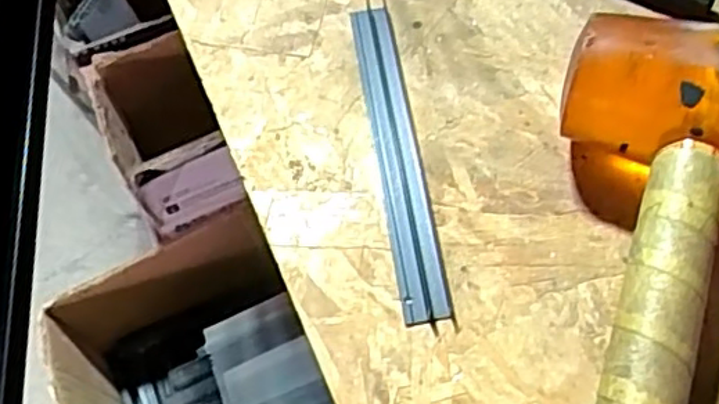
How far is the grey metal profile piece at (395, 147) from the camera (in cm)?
35.3
